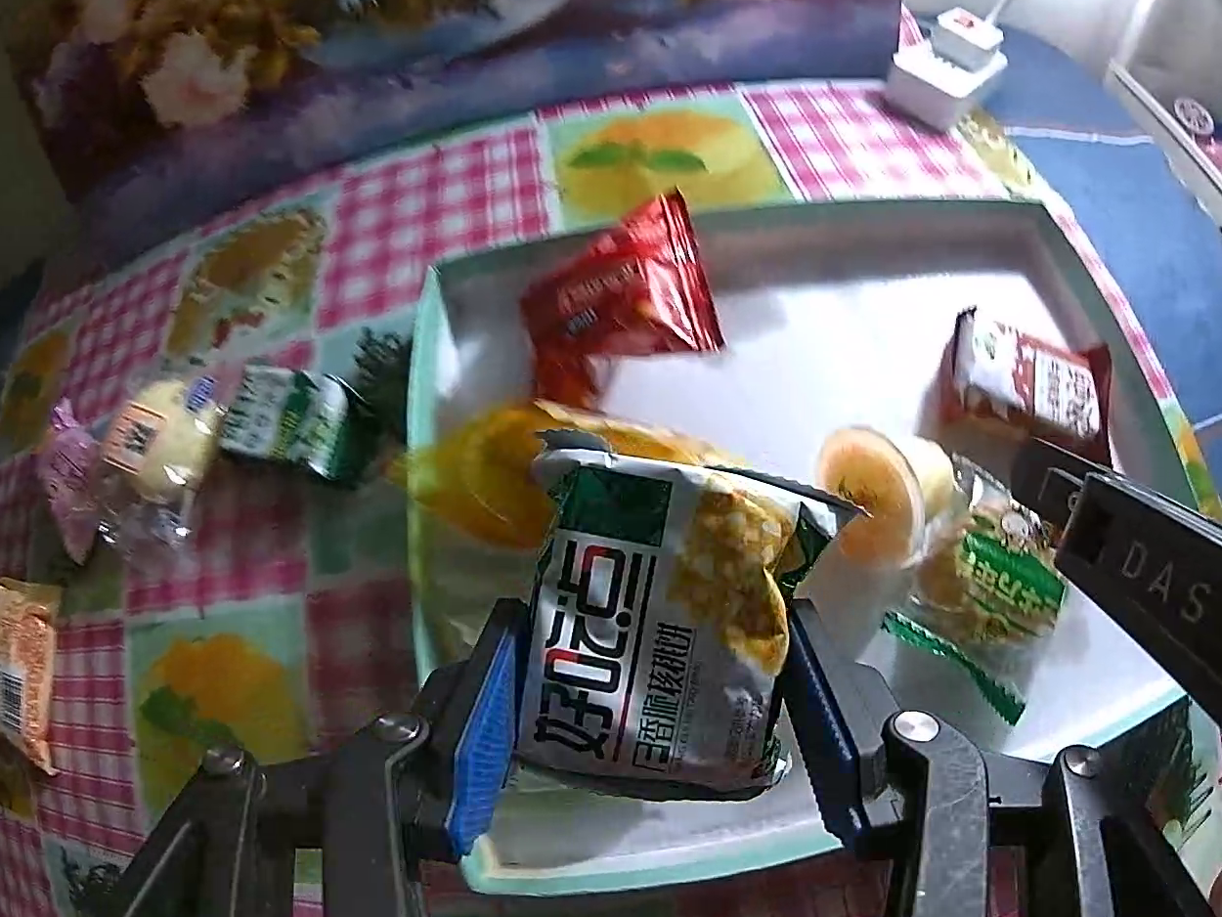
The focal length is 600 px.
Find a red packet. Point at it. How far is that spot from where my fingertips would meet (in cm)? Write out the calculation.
Where the fingertips would meet: pixel (647, 616), depth: about 13.1 cm
Red packet: pixel (637, 292), depth: about 18.6 cm
Forward = object depth - fingertip depth = 18.6 - 13.1 = 5.5 cm
Right of the fingertips: about -0.3 cm
Down from the fingertips: about -8.8 cm
Distance = sqrt(forward^2 + right^2 + down^2) = sqrt(5.5^2 + (-0.3)^2 + (-8.8)^2) = 10.4 cm
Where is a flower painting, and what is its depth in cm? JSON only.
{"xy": [268, 46], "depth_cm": 23.5}
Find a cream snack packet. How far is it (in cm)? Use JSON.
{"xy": [670, 571], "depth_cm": 10.6}
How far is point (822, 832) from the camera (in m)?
0.16
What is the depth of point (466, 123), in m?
0.31
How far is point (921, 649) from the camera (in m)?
0.19
